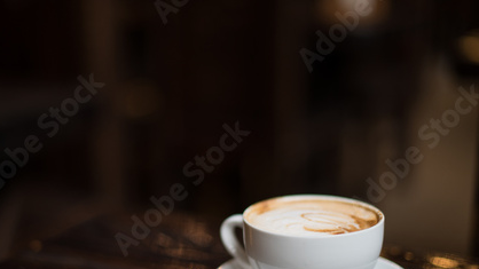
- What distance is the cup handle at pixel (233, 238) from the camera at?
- Close to 684 mm.
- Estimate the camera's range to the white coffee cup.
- Depth: 596 mm.
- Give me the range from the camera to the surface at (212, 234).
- Depth: 820 mm.
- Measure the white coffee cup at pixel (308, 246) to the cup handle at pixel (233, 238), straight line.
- It comes to 101 mm.
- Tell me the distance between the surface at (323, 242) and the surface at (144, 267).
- Just about 203 mm.
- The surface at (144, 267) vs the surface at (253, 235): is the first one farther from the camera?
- yes
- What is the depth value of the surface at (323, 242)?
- 593 mm from the camera.
